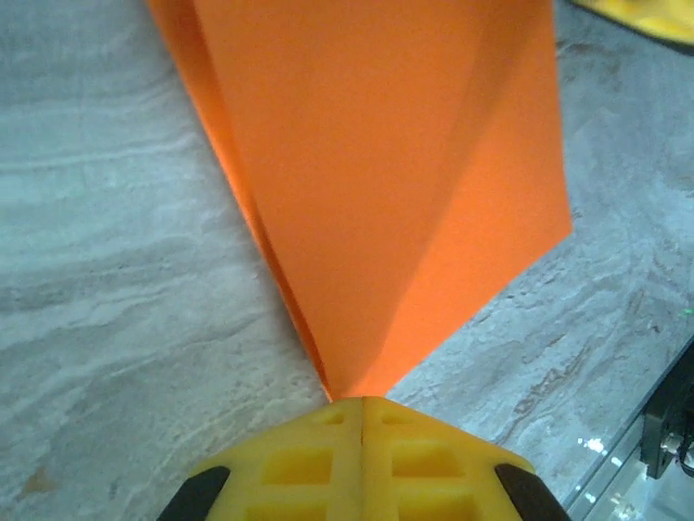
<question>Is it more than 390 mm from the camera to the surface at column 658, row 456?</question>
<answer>Nope.</answer>
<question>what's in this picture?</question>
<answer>a yellow gripper is at the tip of a folded orange sheet of paper on a grey, streaky surface, with a bit of something yellow in the top right corner and some dark hardware at the lower right.</answer>
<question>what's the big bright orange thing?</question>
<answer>it looks like a folded sheet of paper.</answer>
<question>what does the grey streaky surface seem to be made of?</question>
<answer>marble or a marble-look material</answer>
